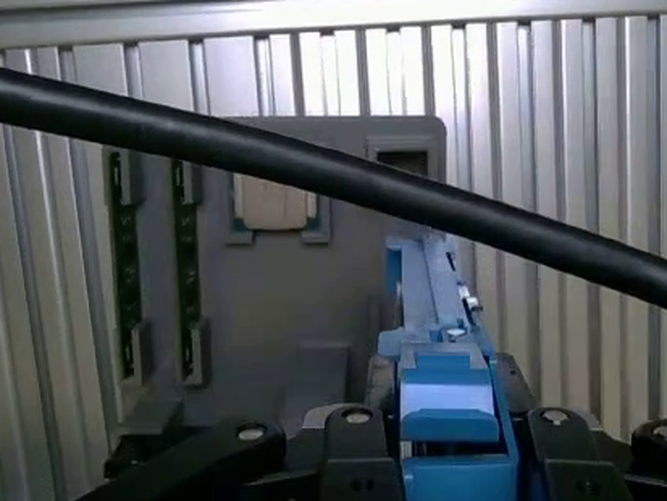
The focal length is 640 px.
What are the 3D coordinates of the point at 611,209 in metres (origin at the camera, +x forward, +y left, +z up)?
(0.386, -0.176, 0.026)

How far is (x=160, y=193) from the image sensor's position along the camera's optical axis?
1.294 ft

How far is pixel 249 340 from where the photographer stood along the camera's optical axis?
0.408 metres

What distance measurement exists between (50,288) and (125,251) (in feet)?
0.230

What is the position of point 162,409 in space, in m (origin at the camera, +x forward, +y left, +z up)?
(0.408, 0.104, -0.097)

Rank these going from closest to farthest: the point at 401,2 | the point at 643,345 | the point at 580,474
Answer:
the point at 580,474 < the point at 401,2 < the point at 643,345

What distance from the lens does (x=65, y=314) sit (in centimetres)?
42.5

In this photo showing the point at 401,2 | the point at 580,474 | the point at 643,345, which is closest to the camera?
the point at 580,474

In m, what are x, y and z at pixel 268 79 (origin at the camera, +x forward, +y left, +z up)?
(0.386, 0.039, 0.104)

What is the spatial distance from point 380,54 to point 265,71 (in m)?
0.071

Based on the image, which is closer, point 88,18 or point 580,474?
point 580,474

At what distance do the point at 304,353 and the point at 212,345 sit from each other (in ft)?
0.191

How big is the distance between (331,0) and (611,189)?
0.209m

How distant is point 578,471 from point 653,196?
346mm

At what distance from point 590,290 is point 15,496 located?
40.3 cm

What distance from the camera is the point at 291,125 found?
38.3 centimetres

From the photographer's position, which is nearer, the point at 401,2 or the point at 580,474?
the point at 580,474

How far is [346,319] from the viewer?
1.318 ft

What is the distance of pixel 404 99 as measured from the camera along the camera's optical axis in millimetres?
382

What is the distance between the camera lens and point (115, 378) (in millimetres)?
429

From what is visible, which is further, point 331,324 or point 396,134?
point 331,324

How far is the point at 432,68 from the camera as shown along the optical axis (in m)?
0.379

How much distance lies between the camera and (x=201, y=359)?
395 millimetres
